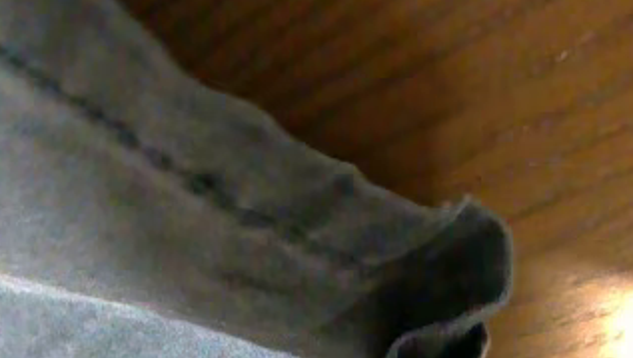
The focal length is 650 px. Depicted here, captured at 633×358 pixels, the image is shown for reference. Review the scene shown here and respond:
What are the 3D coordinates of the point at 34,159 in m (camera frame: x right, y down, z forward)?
(-0.041, -0.003, 0.104)

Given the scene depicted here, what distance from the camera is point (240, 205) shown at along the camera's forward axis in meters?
0.094

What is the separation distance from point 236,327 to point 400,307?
0.028 m

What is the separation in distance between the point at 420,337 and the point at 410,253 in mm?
13

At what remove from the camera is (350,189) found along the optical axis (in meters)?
0.086

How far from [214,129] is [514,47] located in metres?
0.042

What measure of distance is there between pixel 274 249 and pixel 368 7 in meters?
0.037

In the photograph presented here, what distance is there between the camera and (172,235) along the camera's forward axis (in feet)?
0.330

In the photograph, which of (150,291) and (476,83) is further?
(150,291)

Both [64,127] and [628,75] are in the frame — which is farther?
[64,127]

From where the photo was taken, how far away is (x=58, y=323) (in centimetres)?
11.9

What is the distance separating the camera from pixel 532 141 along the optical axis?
0.074m

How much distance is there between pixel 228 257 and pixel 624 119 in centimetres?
5.8

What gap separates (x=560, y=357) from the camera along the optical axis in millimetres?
84

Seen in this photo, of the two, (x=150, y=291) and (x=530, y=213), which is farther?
(x=150, y=291)

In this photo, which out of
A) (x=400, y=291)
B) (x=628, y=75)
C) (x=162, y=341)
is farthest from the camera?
(x=162, y=341)

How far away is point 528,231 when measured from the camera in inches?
3.10

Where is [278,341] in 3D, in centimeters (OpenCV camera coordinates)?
(-0.5, 2.5, 10.2)

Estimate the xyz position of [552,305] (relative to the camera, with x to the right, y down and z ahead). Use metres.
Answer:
(0.031, 0.017, 0.082)

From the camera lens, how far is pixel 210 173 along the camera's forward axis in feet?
0.307

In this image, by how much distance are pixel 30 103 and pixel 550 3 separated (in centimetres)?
7.4

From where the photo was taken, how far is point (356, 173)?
85 mm

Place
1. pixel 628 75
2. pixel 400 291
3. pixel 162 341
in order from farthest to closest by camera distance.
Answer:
pixel 162 341, pixel 400 291, pixel 628 75
